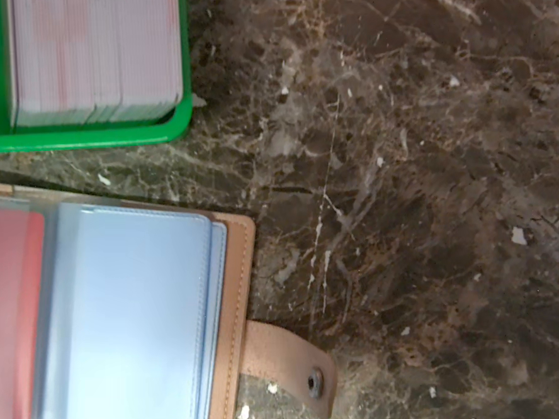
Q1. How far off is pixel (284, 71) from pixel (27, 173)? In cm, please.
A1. The distance is about 12.0 centimeters.

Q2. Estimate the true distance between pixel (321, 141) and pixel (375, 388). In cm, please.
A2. Looks like 10.3 centimeters.

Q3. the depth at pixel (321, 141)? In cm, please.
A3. About 18.7 centimeters from the camera.

